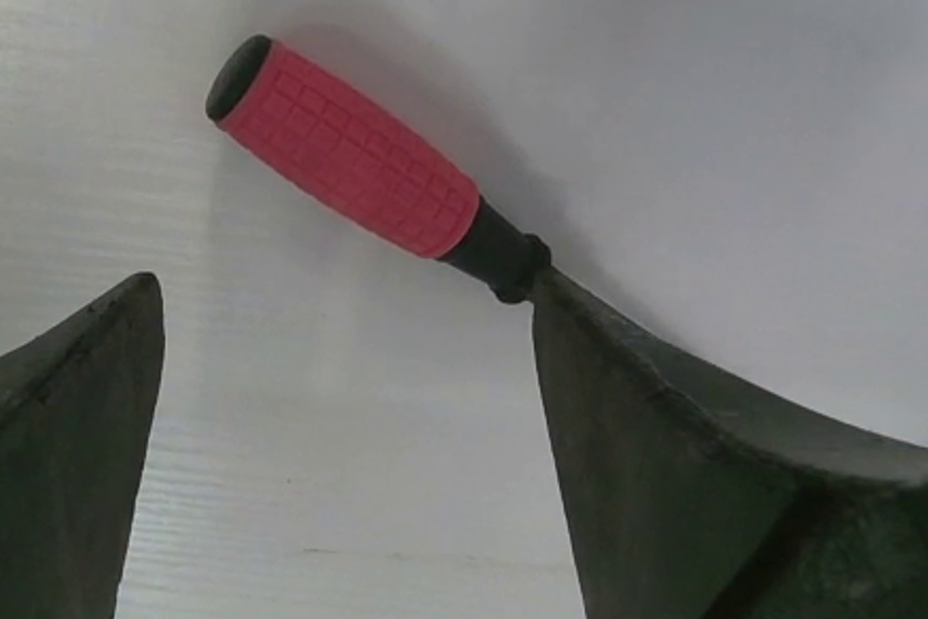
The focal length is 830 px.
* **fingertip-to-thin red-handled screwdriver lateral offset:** 0.1 inches left.
